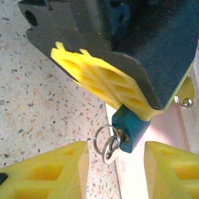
- Quick one: in the hand's frame, is the padlock located at (129, 125) up or down from the tool line, and how far, in cm?
- Up 0.7cm.
- Does the TCP fall short of the padlock located at (129, 125) after 2cm along its heading? (yes/no)
- No.
- how far ahead along the gripper direction is the key located at (112, 145)
In cm, please.
- 0.9cm.
- Find the left/right offset of the padlock located at (129, 125) relative to the tips of the gripper. In cm, please.
- Right 0.6cm.
